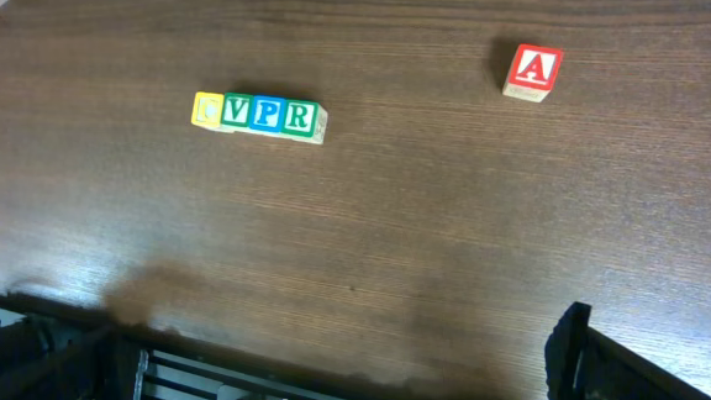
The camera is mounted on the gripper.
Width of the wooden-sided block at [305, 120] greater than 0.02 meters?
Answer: yes
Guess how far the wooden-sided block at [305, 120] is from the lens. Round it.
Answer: 0.34 meters
